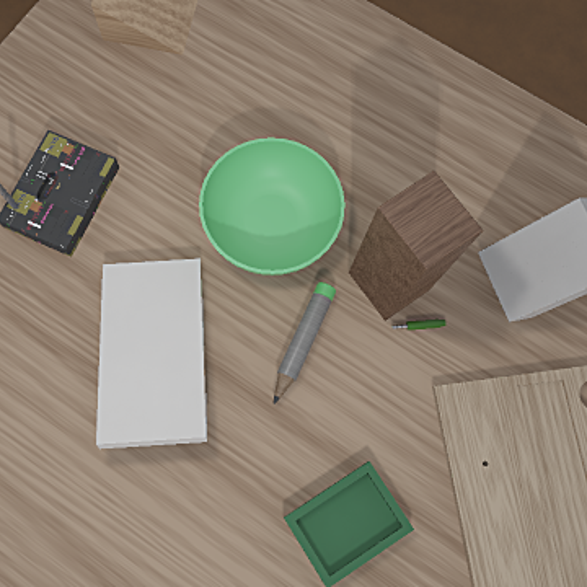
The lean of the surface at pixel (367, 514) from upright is 90°.
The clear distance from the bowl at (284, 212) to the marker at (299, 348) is 2 centimetres.
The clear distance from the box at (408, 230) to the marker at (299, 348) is 2 centimetres.
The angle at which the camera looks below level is 74°.
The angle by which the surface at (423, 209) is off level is 0°.
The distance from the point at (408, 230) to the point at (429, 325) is 17 centimetres.
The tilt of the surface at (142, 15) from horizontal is 33°.
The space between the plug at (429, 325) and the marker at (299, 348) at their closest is 6 centimetres.
